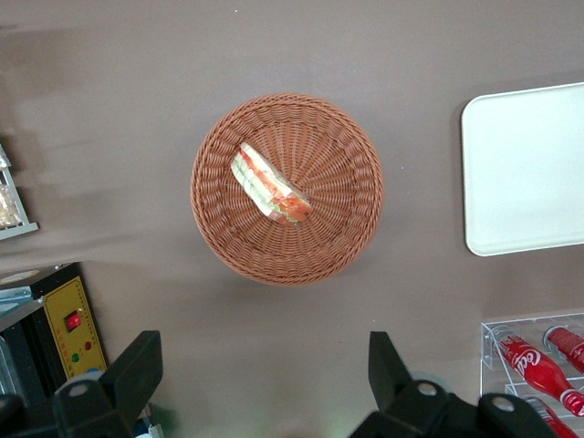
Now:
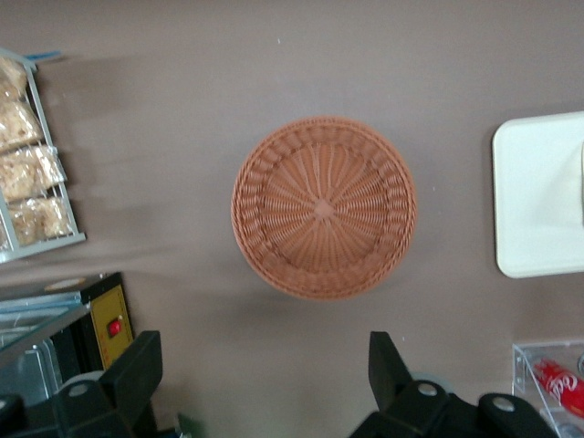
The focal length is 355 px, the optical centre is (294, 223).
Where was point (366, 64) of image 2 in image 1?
[329, 36]
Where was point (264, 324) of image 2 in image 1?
[232, 311]
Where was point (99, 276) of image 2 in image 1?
[55, 268]
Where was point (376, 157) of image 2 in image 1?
[341, 136]
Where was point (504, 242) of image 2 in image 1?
[473, 221]
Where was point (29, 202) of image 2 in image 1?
out of view
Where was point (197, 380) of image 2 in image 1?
[166, 370]
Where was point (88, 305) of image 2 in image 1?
[40, 299]
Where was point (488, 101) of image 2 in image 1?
[457, 75]
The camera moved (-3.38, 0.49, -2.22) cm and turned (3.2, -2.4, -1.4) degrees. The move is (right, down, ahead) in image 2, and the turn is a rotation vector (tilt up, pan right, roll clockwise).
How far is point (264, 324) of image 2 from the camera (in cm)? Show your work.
In image 1: (232, 311)
Lens distortion: small
Corrected for the turn = (232, 311) rotated by (-3.2, 2.4, 1.4) degrees = (244, 330)
Disparity in x = 244 - 264 = -20 px
Pixels from centre = 244 - 294 = -50 px
Depth = (focal length * move right - pixels from centre * move ahead) / disparity = (355 * (-3.38) - (-50) * (-2.22)) / (-20) = (-1199.9 - 111) / (-20) = -1310.9 / (-20) = 65.5 cm
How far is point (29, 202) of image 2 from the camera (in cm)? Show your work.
In image 1: out of view, so can't triangulate
Estimated depth ~ 59.5 cm
